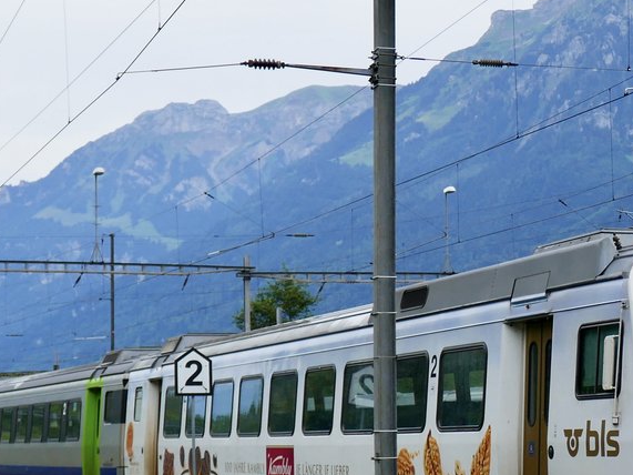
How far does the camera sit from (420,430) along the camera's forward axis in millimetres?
14790

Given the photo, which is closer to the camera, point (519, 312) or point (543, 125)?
point (519, 312)

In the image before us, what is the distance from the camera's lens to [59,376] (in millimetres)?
31828

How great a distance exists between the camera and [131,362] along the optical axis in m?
27.1

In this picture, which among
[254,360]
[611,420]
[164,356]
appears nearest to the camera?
[611,420]

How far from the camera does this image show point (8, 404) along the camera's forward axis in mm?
34072

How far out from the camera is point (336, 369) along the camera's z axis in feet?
56.2

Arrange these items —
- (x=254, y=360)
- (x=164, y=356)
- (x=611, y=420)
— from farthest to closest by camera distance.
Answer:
(x=164, y=356) → (x=254, y=360) → (x=611, y=420)

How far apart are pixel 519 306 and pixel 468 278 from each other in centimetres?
124

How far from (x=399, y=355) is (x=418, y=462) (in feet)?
4.47

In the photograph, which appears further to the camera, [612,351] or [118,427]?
[118,427]

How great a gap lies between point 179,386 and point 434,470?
15.9 feet

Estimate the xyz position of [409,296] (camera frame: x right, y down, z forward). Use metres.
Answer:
(1.03, 0.66, 15.76)

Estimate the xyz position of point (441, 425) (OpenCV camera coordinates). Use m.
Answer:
(1.26, 1.89, 14.29)

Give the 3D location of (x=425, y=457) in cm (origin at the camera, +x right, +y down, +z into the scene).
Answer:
(112, 227, 1459)

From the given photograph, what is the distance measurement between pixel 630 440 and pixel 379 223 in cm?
325

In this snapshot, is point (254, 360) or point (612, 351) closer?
point (612, 351)

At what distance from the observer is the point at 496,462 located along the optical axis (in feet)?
43.0

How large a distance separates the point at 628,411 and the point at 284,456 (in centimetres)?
807

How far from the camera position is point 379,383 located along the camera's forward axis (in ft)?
43.4

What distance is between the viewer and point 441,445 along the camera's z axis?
1421 cm

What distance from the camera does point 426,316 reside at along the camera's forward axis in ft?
49.3

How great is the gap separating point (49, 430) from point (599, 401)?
21.3 meters
